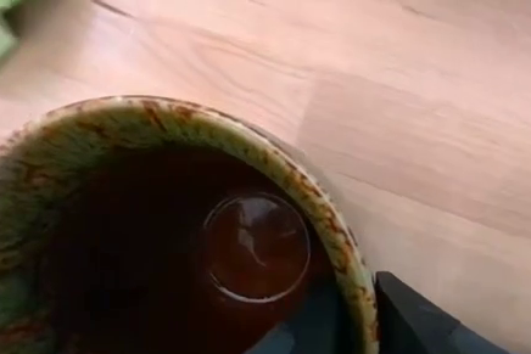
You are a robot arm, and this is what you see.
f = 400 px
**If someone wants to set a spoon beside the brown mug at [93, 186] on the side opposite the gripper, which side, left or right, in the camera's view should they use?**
Left.

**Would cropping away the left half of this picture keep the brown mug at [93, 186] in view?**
No.

